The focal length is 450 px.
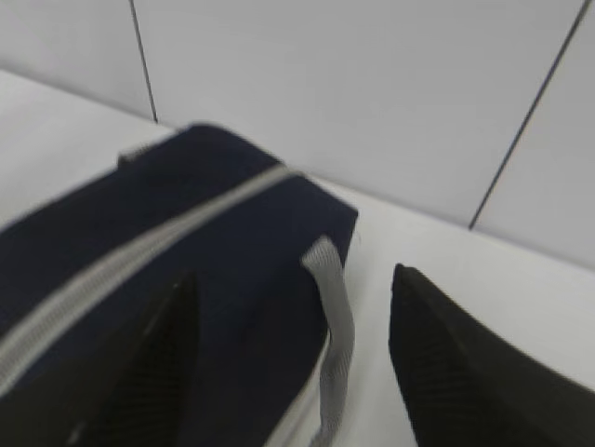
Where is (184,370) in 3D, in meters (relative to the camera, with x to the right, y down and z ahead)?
(-0.026, 0.037, 0.104)

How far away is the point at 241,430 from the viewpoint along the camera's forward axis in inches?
7.79

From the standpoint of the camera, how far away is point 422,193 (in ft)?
1.581

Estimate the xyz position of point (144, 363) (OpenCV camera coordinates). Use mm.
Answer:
(-27, 27, 80)

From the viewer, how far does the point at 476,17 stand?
1.122 ft

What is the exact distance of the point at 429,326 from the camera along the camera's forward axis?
0.092m

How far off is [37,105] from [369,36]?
47.2 centimetres

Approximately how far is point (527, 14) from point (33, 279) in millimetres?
344

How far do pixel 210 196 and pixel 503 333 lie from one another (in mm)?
303

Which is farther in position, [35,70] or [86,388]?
[35,70]

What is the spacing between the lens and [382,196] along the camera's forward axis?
51.0 centimetres

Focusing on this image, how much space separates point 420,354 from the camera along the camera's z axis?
0.098 metres

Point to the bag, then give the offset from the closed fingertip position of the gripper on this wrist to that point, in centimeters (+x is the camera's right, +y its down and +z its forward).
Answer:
(168, 308), offset (-2.6, -0.4, -2.5)

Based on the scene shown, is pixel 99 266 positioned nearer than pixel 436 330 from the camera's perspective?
No

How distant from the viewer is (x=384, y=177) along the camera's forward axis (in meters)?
0.489

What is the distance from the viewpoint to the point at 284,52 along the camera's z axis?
0.441m

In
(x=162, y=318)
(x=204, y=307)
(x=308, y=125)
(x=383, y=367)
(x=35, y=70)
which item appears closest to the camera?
(x=162, y=318)

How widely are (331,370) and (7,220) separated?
39.8 cm
